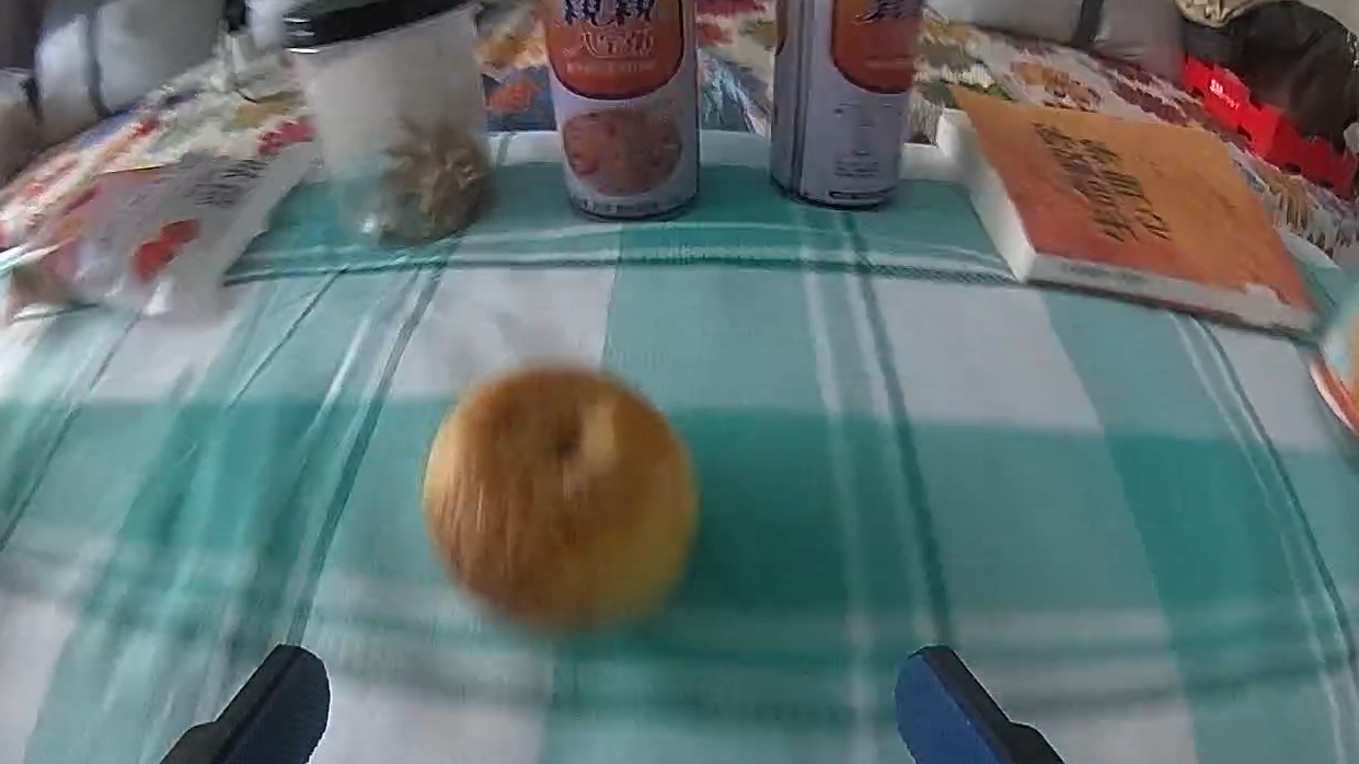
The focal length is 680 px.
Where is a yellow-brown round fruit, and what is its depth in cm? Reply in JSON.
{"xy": [561, 496], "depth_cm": 13.6}
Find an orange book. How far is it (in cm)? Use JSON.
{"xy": [1136, 204], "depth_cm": 23.9}
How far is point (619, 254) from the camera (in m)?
0.268
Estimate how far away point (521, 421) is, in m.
0.146
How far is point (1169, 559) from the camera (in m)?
0.155
